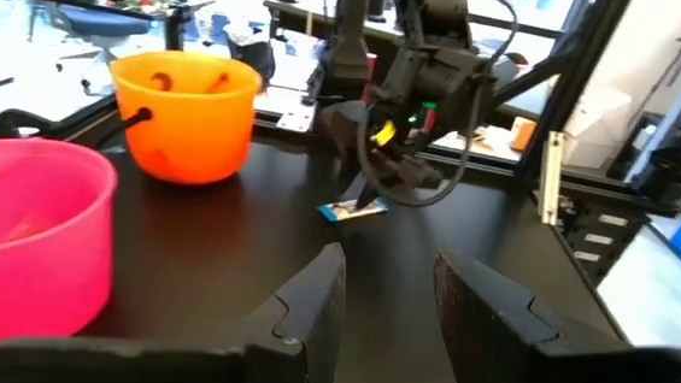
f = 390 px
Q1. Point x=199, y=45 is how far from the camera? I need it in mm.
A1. 3158

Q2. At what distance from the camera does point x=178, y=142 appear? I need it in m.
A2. 0.453

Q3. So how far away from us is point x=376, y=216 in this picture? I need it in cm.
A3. 52.8

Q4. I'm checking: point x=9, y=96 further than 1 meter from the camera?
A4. Yep.

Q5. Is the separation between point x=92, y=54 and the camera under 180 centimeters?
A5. Nope.

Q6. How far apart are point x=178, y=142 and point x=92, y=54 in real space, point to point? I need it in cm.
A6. 340.5

